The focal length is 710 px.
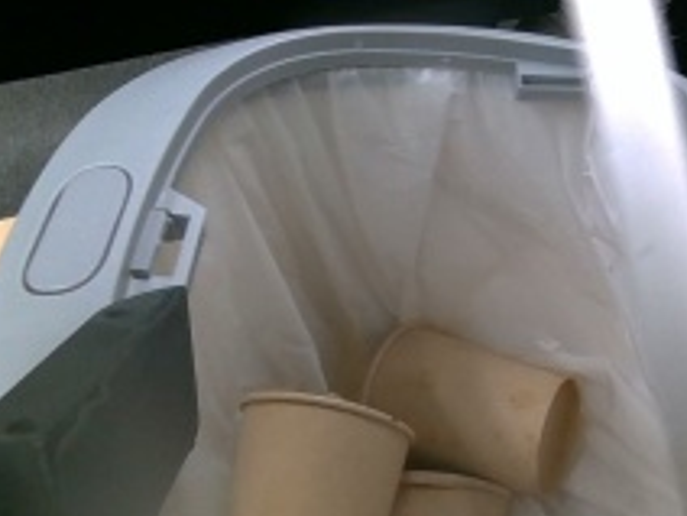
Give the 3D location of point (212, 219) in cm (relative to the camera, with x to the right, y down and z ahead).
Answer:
(-4.3, -1.3, 23.8)

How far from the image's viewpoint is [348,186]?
26.9 cm

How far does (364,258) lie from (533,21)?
55.93 inches

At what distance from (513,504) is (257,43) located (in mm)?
210

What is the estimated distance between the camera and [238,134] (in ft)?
0.778

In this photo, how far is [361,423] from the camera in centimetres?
25.5

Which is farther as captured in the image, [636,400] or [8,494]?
[636,400]

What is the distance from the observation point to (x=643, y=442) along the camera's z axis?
26.7cm

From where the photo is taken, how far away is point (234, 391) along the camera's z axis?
0.274 meters

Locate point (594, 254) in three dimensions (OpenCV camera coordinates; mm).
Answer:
(95, -1, 258)

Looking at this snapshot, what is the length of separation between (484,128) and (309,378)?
0.429 ft

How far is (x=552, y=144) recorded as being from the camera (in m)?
0.236

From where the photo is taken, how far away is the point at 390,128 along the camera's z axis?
0.820 ft

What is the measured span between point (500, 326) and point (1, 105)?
1558 mm

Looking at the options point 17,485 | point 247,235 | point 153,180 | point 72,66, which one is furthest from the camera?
point 72,66

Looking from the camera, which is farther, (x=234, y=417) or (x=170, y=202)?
(x=234, y=417)

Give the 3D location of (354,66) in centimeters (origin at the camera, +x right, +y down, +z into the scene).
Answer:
(0.4, -6.3, 23.6)

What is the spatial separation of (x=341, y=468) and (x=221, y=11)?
1.264 meters

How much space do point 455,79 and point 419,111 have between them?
0.017 metres

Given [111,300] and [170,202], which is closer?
[111,300]

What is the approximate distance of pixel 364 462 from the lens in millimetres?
256

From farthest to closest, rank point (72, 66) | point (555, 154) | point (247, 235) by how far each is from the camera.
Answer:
point (72, 66)
point (247, 235)
point (555, 154)

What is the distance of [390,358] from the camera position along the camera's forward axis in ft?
1.044
